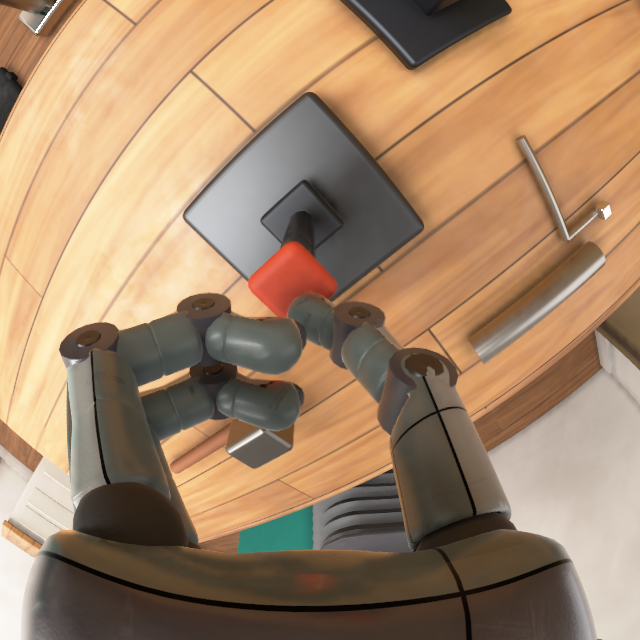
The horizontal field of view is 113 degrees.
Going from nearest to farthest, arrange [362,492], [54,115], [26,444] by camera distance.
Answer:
1. [54,115]
2. [362,492]
3. [26,444]

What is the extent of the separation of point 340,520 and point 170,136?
67.1cm

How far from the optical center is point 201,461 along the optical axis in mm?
464

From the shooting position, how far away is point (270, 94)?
0.231 m

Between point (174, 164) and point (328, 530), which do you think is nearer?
point (174, 164)

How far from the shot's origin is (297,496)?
0.515 m

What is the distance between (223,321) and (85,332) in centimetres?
3.8

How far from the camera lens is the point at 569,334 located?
0.361 metres

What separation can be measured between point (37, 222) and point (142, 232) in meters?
0.159

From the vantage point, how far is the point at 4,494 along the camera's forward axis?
1592 millimetres

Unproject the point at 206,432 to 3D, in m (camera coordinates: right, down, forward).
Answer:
(-0.164, 0.162, 0.428)

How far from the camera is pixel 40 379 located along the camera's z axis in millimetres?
385

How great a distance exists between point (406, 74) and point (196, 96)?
0.188 meters

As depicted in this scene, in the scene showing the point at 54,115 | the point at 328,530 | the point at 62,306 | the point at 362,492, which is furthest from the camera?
the point at 362,492

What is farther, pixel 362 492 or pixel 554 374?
pixel 554 374

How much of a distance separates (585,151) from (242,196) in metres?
0.375

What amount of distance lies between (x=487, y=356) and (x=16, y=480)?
3.646 m

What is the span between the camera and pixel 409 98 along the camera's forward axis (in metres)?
0.233

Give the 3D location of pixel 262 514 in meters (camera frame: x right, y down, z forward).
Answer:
(-0.114, 0.385, 0.553)

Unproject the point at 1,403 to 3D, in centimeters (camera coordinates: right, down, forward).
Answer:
(-66.3, 17.4, 42.3)

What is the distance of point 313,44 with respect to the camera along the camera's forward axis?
8.19 inches

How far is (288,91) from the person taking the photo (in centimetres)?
23.0

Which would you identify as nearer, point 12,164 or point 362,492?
point 12,164
